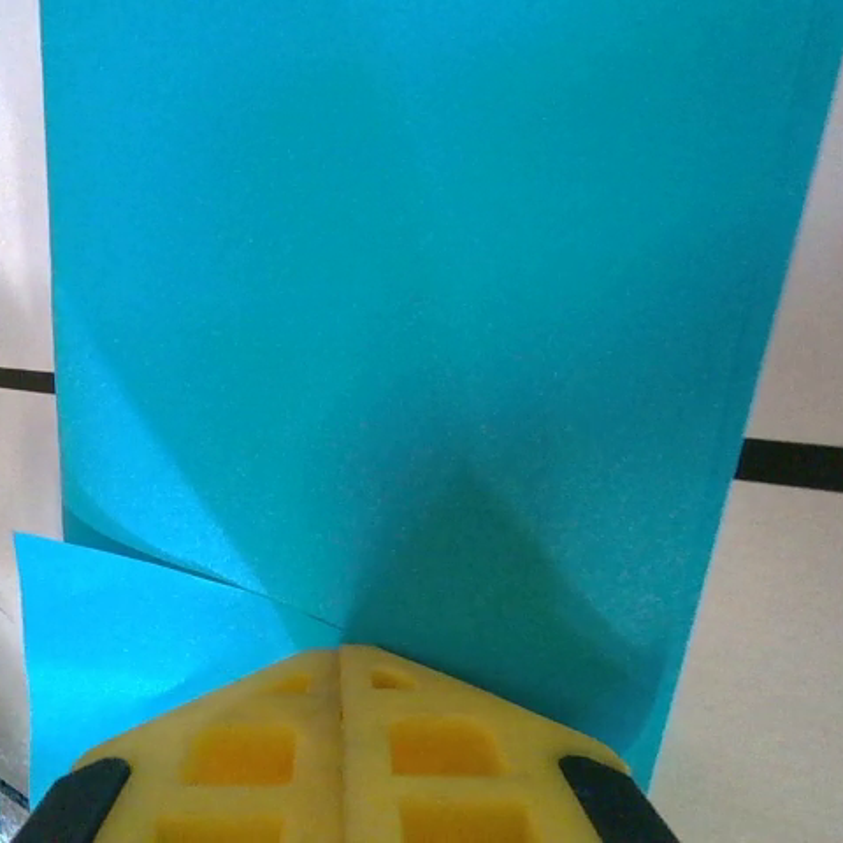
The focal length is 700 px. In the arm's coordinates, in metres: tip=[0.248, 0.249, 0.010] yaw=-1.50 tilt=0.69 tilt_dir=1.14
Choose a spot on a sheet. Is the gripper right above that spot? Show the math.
Sheet: at (432, 299)
Spot straight below the gripper: (348, 678)
Offset right in the picture ≈ 0.014 m
Offset up in the picture ≈ 0.050 m
Picture right, in the arm's axes = (cos(yaw), sin(yaw)) = (cos(-1.50), sin(-1.50)) = (0.071, -0.997)
Picture up, in the arm's axes = (-sin(yaw), cos(yaw)) = (0.997, 0.071)
Move = offset right × picture right + offset up × picture up = 0.014 × (0.071, -0.997) + 0.050 × (0.997, 0.071) = (0.051, -0.010) m
Target = tip + move = (0.248, 0.249) + (0.051, -0.010) = (0.299, 0.239) m
Distance to move = √(0.051² + (-0.010)²) = 0.052 m
Lined up (within 0.02 m)? 0.052 ≥ 0.02, so no
